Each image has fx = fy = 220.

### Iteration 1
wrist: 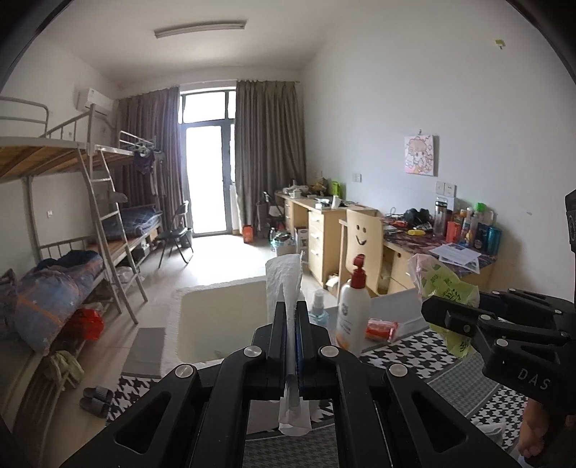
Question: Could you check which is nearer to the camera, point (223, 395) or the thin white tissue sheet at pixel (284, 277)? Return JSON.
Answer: {"value": "point (223, 395)"}

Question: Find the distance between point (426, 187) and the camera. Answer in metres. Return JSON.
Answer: {"value_m": 1.33}

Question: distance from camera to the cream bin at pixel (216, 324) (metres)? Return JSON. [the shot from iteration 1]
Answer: {"value_m": 0.32}


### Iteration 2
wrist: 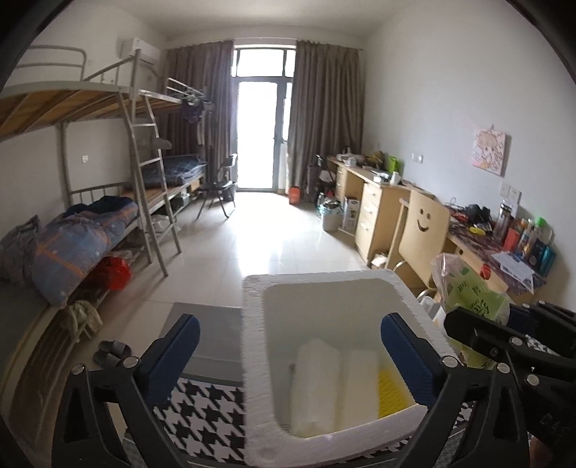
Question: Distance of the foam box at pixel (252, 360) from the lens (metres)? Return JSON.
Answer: {"value_m": 0.14}

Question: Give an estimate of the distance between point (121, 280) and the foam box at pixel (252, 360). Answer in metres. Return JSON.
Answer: {"value_m": 1.63}

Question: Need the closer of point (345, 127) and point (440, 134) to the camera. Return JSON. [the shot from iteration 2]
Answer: {"value": "point (440, 134)"}


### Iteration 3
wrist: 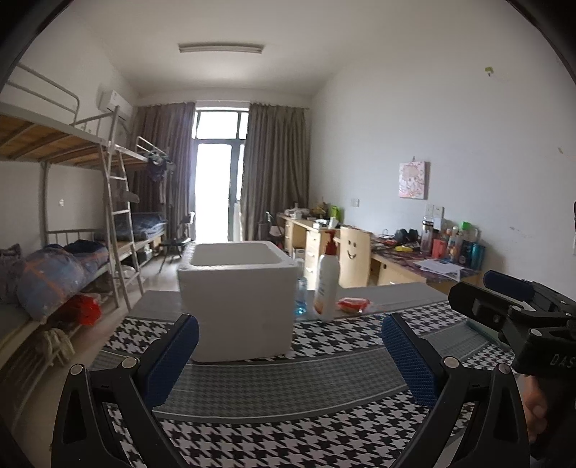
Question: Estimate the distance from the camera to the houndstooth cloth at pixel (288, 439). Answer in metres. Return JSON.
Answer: {"value_m": 0.19}


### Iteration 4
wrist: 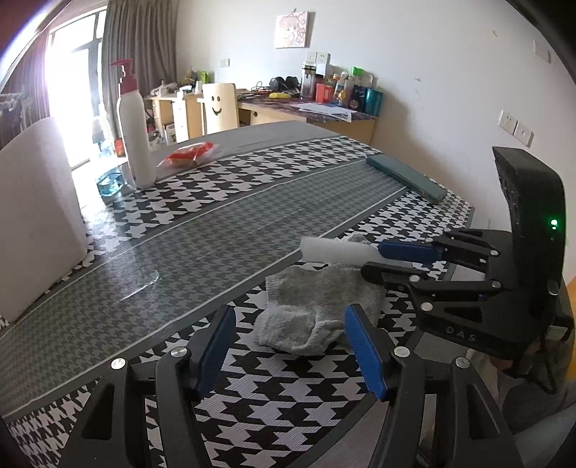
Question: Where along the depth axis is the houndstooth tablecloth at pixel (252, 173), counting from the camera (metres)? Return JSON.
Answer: {"value_m": 0.31}

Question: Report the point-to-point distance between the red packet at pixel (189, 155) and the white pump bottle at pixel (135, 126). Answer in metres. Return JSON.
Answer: {"value_m": 0.11}


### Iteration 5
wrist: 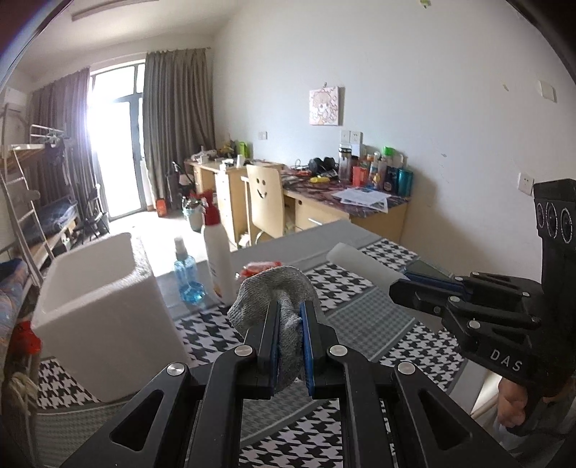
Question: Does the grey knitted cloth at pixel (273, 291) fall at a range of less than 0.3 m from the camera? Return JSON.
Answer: {"value": true}

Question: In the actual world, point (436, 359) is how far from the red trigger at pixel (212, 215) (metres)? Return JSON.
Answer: {"value_m": 0.41}

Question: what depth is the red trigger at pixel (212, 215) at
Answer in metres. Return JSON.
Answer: {"value_m": 0.32}

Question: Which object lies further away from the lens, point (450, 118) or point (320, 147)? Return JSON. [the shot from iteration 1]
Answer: {"value": "point (320, 147)"}

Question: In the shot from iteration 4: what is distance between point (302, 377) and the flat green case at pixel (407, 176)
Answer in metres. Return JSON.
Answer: {"value_m": 0.36}


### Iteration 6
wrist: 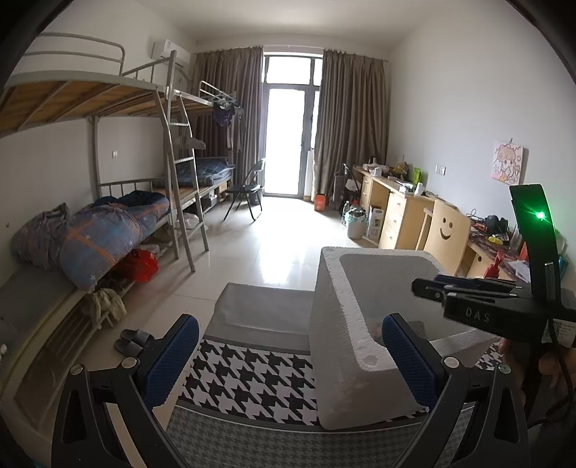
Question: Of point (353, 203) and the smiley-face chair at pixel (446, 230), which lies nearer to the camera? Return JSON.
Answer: {"value": "smiley-face chair at pixel (446, 230)"}

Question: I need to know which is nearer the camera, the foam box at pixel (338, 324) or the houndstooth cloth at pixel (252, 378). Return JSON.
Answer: {"value": "foam box"}

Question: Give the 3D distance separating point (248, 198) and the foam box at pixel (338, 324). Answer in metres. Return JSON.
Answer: {"value_m": 3.17}

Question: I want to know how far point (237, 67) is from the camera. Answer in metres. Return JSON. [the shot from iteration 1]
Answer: {"value_m": 2.76}

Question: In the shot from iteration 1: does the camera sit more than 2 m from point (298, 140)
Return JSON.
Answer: {"value": true}

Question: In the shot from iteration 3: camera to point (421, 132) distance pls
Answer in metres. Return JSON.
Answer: {"value_m": 1.33}

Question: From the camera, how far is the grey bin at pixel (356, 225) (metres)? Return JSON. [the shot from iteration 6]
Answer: {"value_m": 2.46}

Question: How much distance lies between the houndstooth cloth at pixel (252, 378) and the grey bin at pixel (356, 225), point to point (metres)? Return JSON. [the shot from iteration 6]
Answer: {"value_m": 2.38}

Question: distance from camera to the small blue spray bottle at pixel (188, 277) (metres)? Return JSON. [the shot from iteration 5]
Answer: {"value_m": 0.36}

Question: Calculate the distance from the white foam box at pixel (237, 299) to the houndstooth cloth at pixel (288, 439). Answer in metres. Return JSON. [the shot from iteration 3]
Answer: {"value_m": 0.20}

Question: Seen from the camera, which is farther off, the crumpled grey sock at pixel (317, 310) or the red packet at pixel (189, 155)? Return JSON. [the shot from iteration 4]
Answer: {"value": "red packet"}

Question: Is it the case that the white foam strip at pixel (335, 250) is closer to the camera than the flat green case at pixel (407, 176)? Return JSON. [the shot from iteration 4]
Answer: {"value": true}

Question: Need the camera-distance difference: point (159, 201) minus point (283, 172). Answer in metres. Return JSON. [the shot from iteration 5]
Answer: {"value_m": 1.28}

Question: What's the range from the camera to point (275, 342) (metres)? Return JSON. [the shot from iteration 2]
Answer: {"value_m": 0.23}

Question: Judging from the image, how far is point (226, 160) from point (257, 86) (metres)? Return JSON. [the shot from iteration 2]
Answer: {"value_m": 1.62}

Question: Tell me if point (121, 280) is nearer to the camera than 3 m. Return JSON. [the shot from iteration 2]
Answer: {"value": true}

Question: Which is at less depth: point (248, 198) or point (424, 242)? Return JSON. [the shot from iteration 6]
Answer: {"value": "point (424, 242)"}

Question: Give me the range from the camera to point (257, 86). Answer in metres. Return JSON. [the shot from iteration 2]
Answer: {"value_m": 2.83}

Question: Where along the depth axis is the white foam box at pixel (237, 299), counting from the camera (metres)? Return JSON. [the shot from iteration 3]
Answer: {"value_m": 0.29}

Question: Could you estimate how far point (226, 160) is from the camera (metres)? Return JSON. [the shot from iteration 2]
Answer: {"value_m": 2.46}

